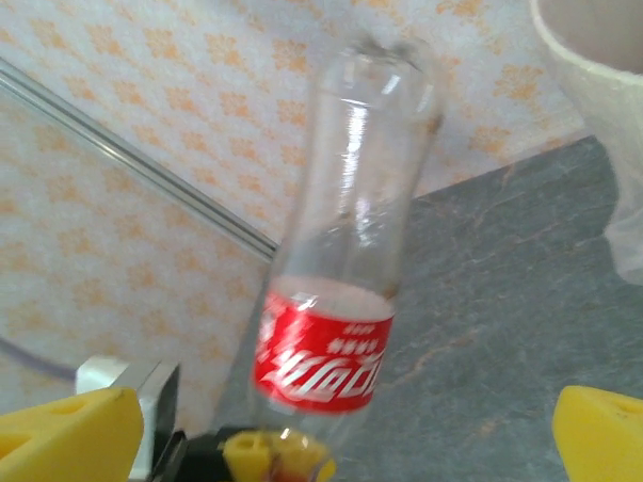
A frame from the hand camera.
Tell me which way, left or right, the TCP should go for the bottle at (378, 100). right
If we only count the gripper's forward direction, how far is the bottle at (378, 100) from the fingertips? 12.3 cm
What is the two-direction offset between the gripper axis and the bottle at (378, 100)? right: 1.4 cm and up: 5.1 cm
